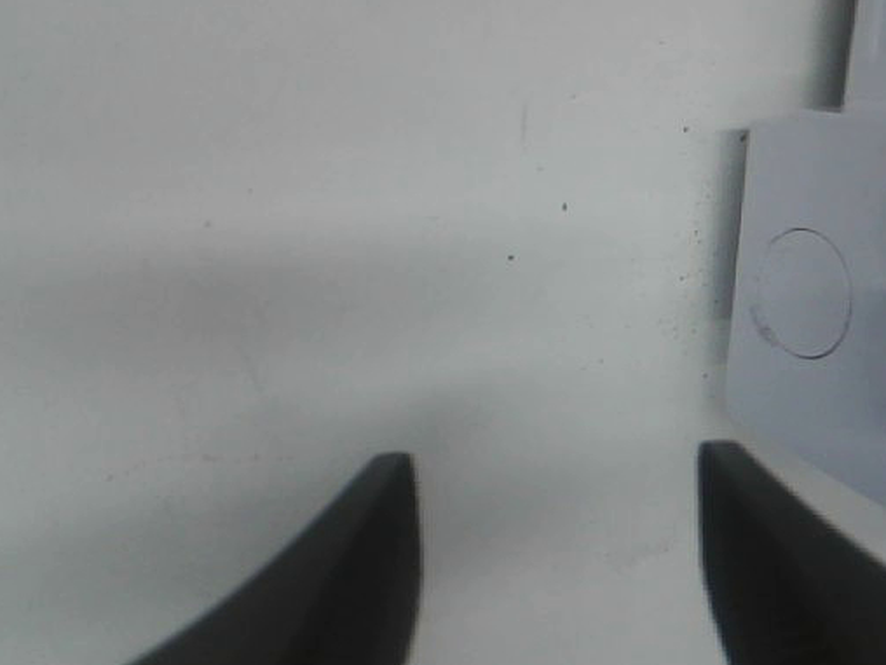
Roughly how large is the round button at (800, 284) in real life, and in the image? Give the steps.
Physical size ≈ 3.4 cm
Edge pixels: (800, 229), (800, 356)
Size in the image = 356 - 229 = 127 px
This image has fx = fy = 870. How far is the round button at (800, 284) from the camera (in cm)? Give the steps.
Depth = focal length · physical size / size in the image = 870 · 3.4 / 127 = 23.3 cm
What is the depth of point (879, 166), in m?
0.205
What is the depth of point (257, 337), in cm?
21.6
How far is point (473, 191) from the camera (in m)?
0.230
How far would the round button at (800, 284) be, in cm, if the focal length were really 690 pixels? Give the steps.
Depth = focal length · physical size / size in the image = 690 · 3.4 / 127 = 18.5 cm
